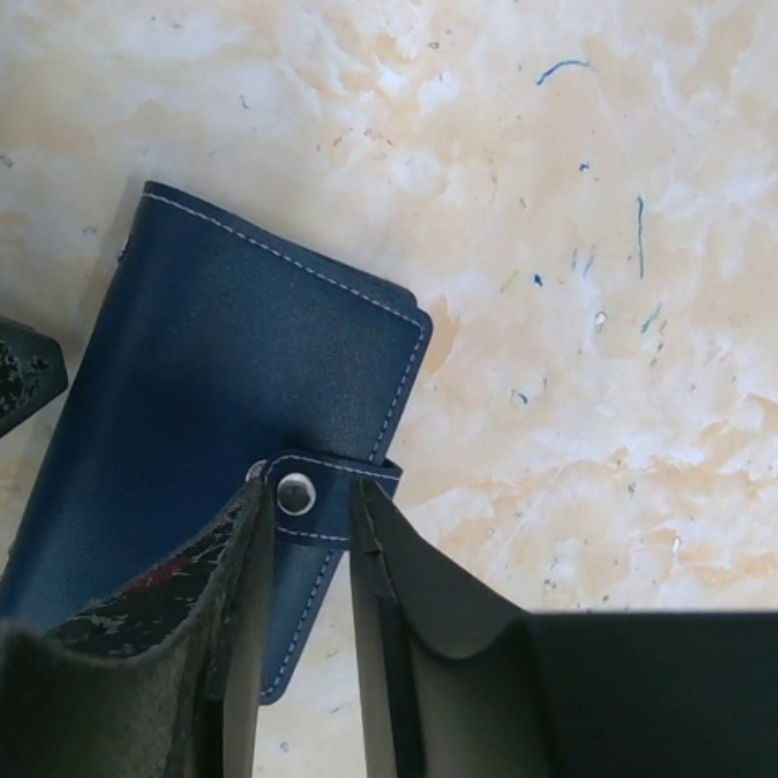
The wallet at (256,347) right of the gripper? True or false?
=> False
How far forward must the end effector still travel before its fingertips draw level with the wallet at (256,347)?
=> 31 mm
